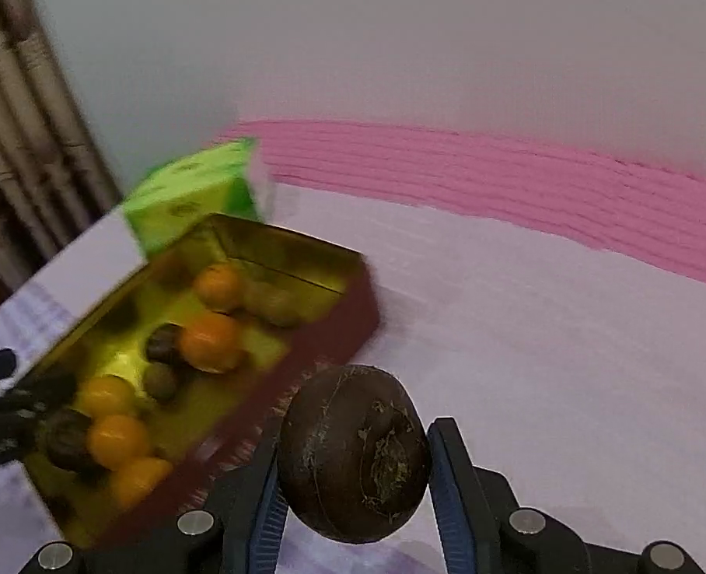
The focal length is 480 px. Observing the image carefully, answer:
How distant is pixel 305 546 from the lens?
208 millimetres

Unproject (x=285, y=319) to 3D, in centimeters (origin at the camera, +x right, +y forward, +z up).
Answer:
(-4.5, 32.1, -2.2)

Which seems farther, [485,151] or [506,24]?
[485,151]

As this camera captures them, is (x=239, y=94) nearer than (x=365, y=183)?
No

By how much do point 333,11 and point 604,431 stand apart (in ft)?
1.654

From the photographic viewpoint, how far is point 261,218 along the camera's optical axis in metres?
0.438

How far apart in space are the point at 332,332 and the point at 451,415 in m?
0.081

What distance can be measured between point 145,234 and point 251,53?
0.333m

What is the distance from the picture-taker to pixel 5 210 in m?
0.990

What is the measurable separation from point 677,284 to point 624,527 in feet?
0.584

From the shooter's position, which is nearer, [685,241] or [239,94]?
[685,241]

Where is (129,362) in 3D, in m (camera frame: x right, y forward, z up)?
(-0.174, 0.340, -0.057)

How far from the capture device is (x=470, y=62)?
1.443ft

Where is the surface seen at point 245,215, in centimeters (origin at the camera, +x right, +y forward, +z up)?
(-9.9, 43.0, 6.6)

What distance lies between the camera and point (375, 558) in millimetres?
197

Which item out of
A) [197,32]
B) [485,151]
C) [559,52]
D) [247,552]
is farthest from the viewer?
[197,32]

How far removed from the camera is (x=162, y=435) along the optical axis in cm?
28.1

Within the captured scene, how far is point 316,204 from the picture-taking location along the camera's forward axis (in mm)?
450

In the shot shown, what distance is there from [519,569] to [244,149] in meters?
0.437

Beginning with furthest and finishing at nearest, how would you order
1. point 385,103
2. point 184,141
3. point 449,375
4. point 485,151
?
point 184,141 > point 385,103 > point 485,151 > point 449,375

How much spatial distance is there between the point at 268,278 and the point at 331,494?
11.58 inches

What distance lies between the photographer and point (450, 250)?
1.159 feet

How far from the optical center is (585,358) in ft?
0.827
